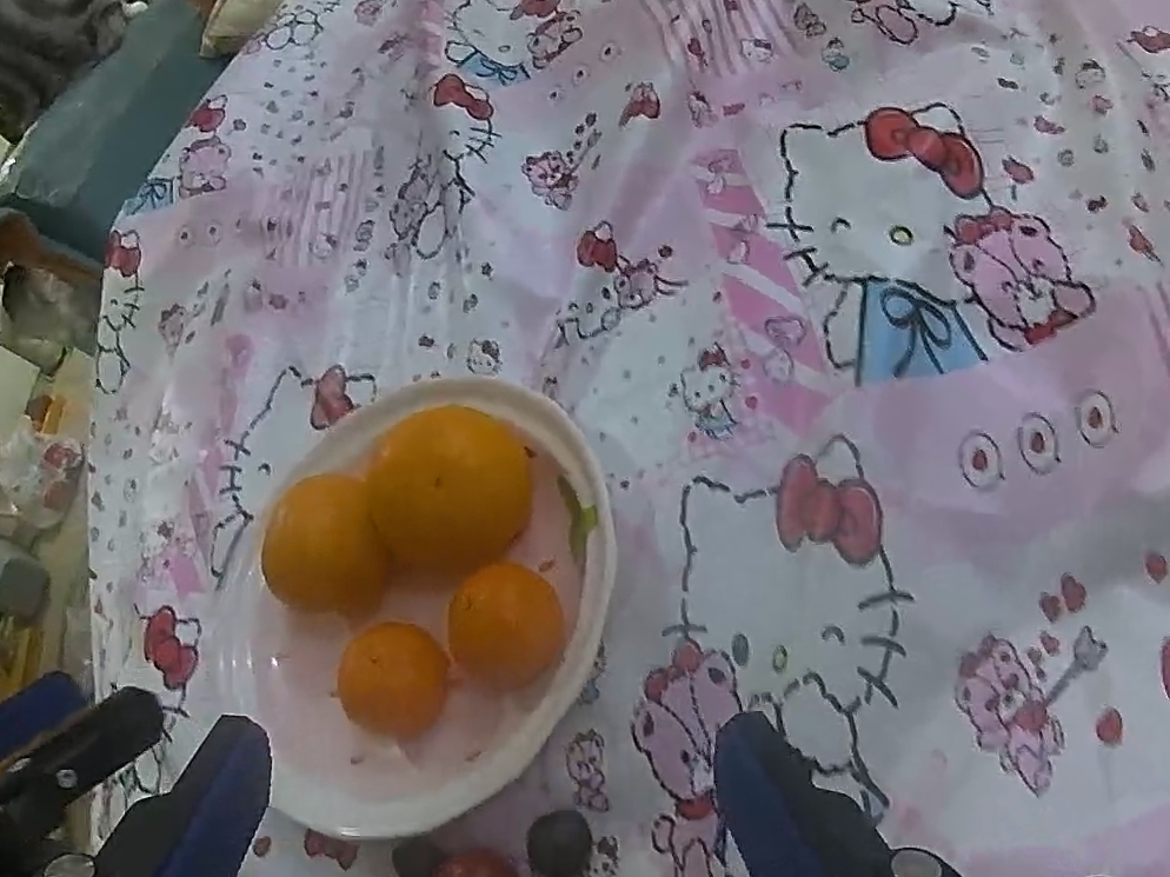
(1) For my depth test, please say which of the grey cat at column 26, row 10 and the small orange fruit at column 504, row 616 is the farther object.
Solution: The grey cat.
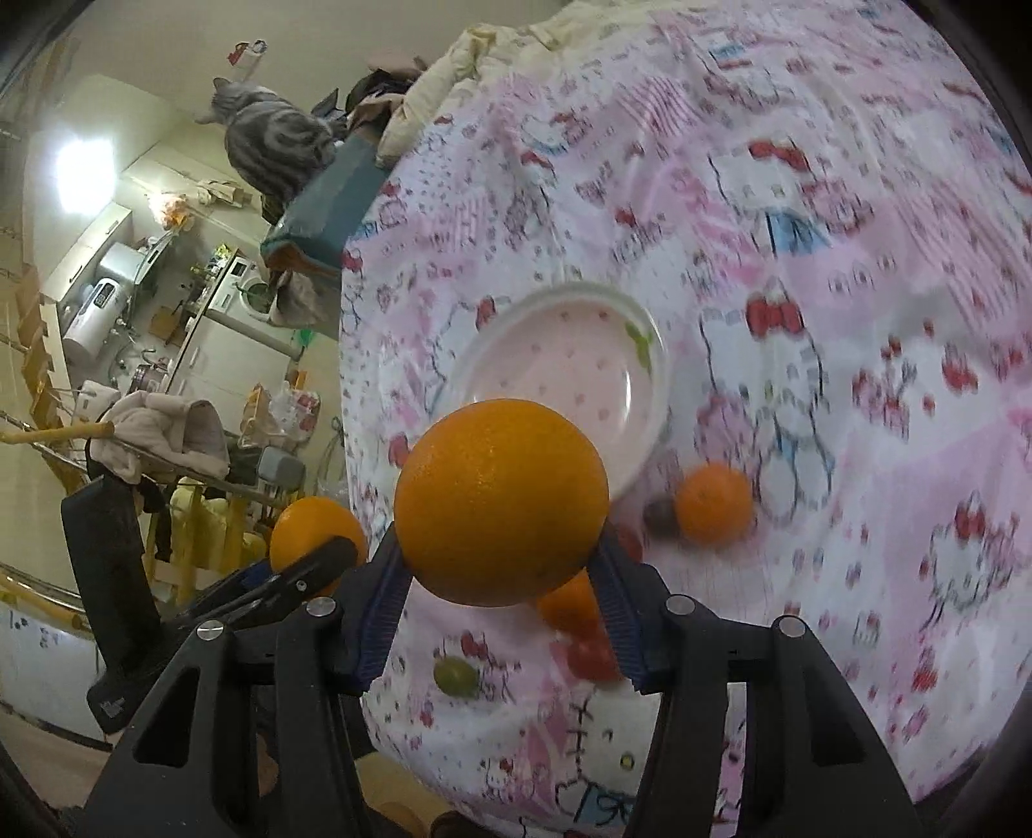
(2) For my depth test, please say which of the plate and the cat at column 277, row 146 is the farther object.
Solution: The cat.
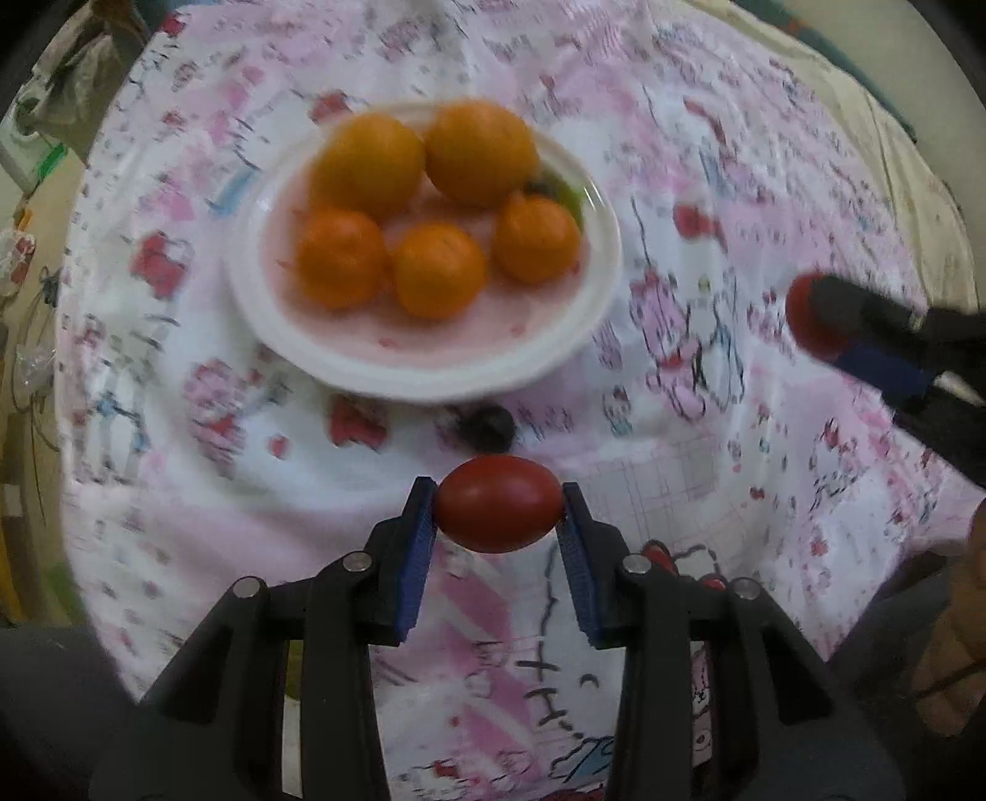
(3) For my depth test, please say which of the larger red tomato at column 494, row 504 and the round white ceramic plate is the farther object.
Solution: The round white ceramic plate.
